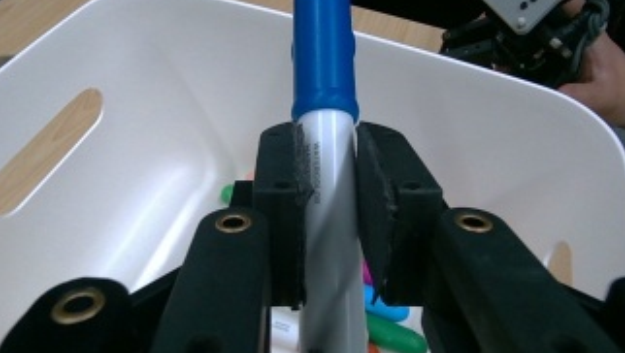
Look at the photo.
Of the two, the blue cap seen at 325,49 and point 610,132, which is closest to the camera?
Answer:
blue cap seen at 325,49
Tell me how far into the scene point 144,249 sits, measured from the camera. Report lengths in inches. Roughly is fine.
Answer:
11
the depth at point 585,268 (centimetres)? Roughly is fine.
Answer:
17
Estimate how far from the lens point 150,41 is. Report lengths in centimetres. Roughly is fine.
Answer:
24
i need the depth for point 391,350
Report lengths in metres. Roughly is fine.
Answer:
0.25
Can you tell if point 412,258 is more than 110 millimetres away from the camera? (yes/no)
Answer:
No
